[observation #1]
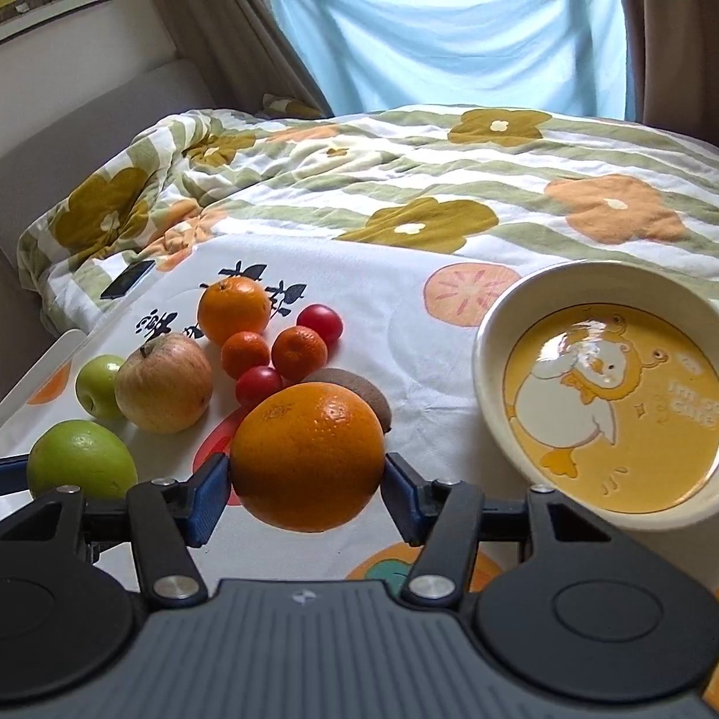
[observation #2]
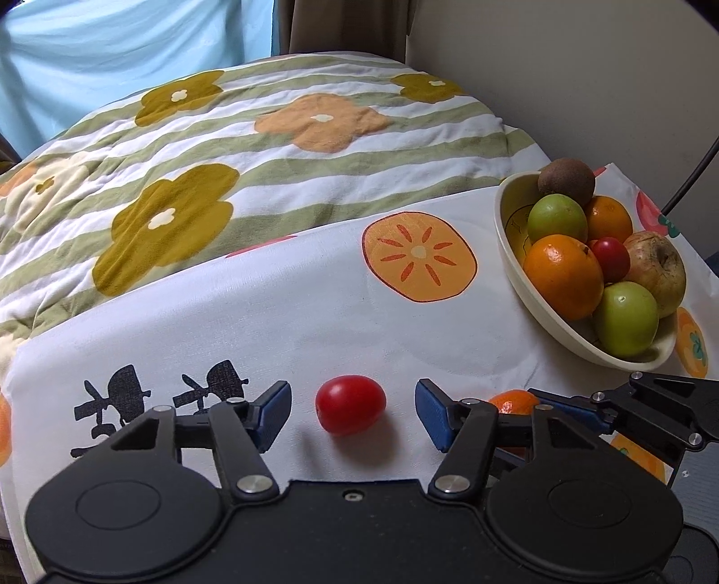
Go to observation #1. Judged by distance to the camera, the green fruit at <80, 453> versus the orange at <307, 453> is farther.
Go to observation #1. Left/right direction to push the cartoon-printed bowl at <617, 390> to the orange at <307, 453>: left.
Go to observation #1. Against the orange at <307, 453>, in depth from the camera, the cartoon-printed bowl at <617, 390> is farther.
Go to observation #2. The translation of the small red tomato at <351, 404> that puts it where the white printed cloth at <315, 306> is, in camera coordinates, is 0.9 inches left, 1.9 inches up and 2.0 inches forward.
